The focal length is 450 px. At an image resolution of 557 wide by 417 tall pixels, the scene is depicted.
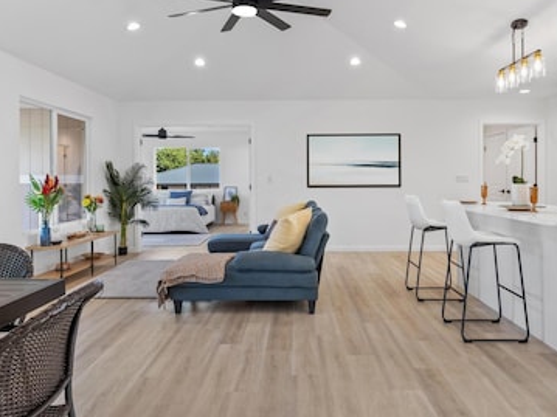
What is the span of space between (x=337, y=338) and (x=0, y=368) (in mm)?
2507

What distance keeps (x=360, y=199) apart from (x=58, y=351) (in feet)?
20.2

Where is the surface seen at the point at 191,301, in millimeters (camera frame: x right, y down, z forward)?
(-762, 810, 4110)

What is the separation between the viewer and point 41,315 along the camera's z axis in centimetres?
119

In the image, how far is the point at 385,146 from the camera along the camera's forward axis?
7199mm

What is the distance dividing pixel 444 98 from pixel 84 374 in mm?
6324

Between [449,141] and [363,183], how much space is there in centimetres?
153

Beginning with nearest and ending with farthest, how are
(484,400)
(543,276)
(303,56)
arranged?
(484,400) → (543,276) → (303,56)

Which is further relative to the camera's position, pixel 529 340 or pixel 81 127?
pixel 81 127

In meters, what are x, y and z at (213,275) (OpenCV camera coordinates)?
(-0.55, 0.56, 3.95)

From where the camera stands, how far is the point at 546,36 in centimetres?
424

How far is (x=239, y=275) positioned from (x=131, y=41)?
10.5ft

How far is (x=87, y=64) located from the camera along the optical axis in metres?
5.61

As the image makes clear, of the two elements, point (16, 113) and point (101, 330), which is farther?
point (16, 113)

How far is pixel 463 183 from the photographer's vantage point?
23.5 ft

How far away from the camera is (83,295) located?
4.67ft

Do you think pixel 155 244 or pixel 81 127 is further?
pixel 155 244

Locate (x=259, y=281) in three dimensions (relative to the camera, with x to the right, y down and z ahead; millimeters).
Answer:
(-154, 615, 3958)

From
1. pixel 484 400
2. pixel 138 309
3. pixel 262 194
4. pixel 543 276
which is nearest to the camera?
pixel 484 400

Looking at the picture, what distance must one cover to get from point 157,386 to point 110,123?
555cm

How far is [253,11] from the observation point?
345 cm

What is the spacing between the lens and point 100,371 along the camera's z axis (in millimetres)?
2895

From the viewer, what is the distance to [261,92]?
7.02 meters
